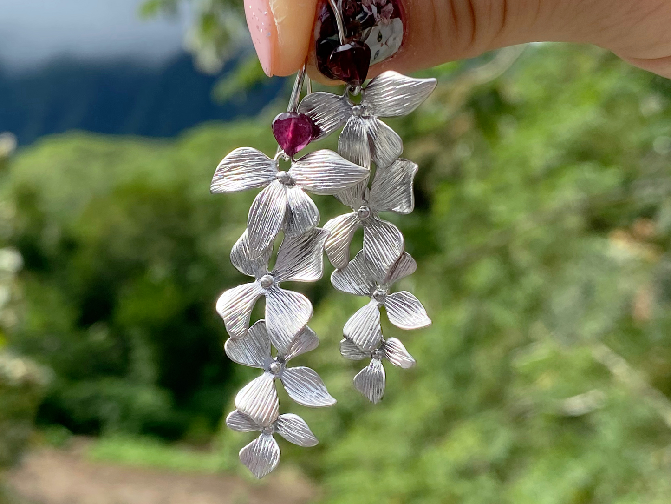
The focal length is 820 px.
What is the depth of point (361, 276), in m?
0.137
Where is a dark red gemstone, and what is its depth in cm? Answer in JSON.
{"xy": [350, 63], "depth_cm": 13.0}
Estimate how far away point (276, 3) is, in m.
0.129
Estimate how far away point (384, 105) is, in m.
0.126
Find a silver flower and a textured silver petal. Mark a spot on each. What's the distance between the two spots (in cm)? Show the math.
Silver flower: at (283, 190), depth ~ 12.6 cm
Textured silver petal: at (326, 173), depth ~ 12.2 cm
Offset across the image ~ 0.7 cm
Depth offset = 12.6 - 12.2 = 0.4 cm
Straight-line distance = sqrt(offset across the image**2 + depth offset**2) = sqrt(0.7**2 + 0.4**2) = 0.8 cm
